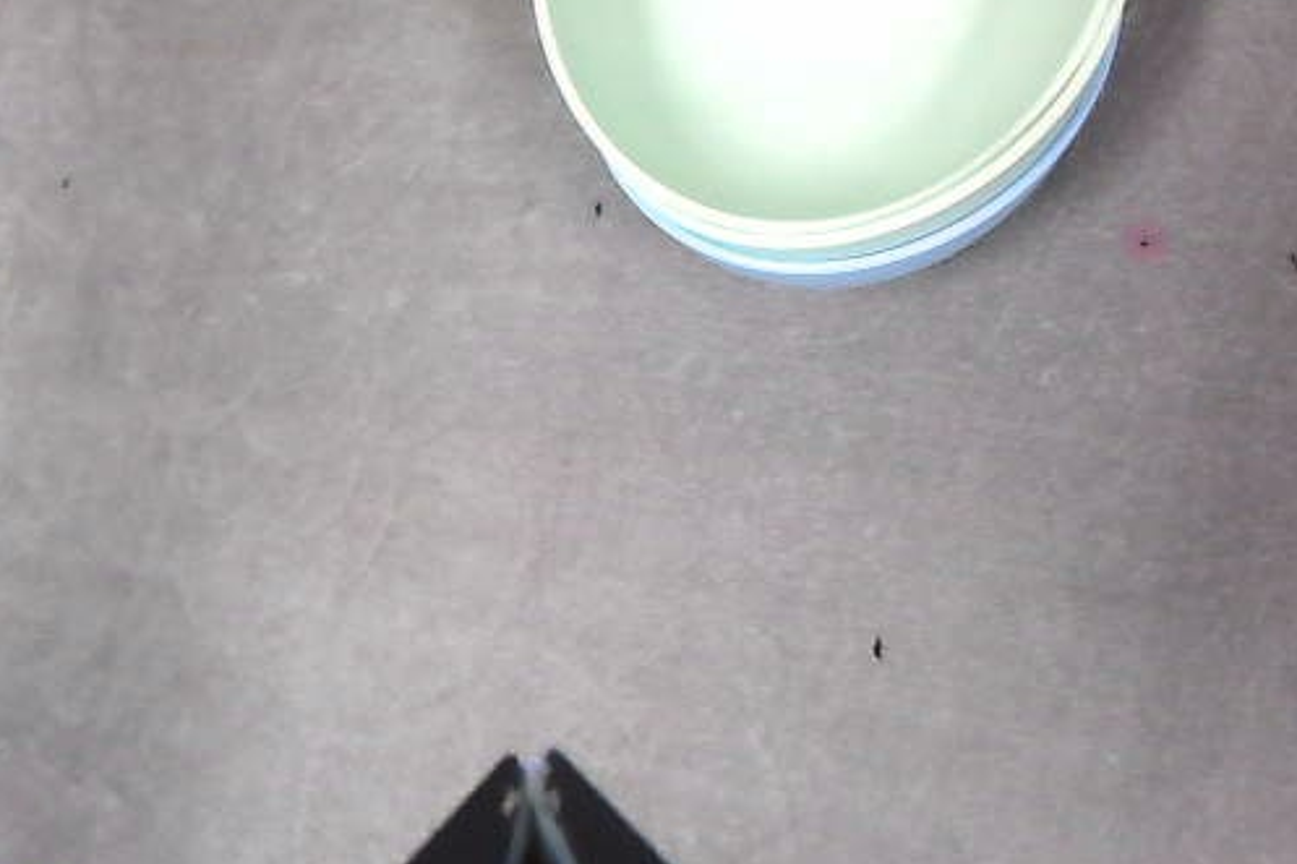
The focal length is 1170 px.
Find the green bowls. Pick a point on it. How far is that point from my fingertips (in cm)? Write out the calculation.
Where the fingertips would meet: at (533, 784), depth ≈ 13.4 cm
Green bowls: at (828, 63), depth ≈ 35.3 cm
Ahead = object depth - fingertip depth = 35.3 - 13.4 = 21.9 cm
Right of the fingertips ≈ 8.8 cm
Down from the fingertips ≈ -17.4 cm
Total distance = sqrt(ahead^2 + right^2 + down^2) = sqrt(21.9^2 + 8.8^2 + (-17.4)^2) = 29.3 cm
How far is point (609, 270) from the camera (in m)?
0.378
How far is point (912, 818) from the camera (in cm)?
32.1
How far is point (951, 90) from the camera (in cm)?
33.0
